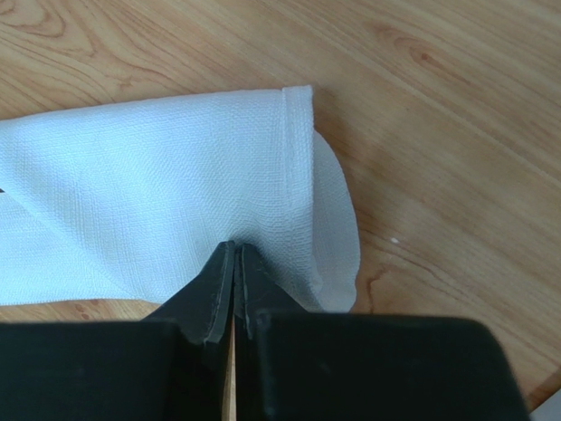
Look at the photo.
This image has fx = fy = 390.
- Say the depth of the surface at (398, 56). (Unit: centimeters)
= 13.7
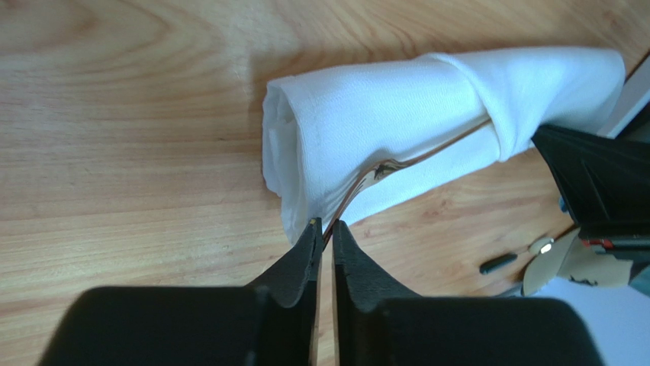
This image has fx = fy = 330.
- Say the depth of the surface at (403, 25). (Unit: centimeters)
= 14.7
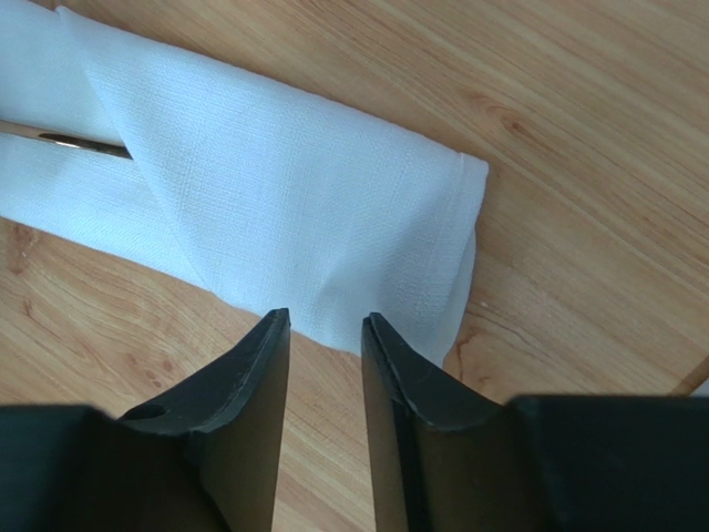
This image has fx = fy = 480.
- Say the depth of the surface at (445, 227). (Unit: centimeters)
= 15.4
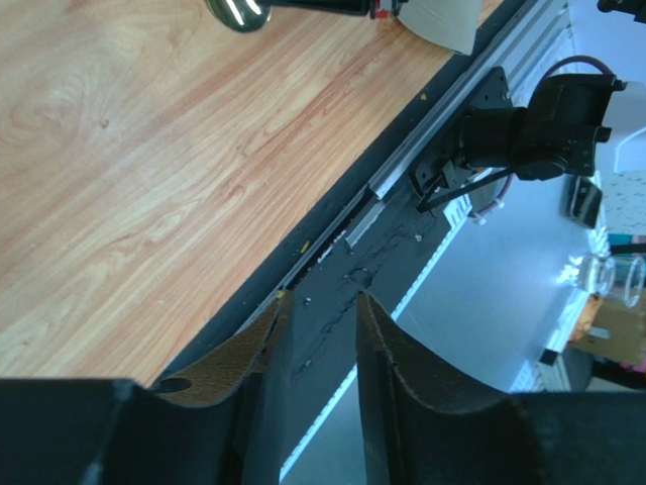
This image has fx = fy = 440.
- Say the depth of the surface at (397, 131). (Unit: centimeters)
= 42.7
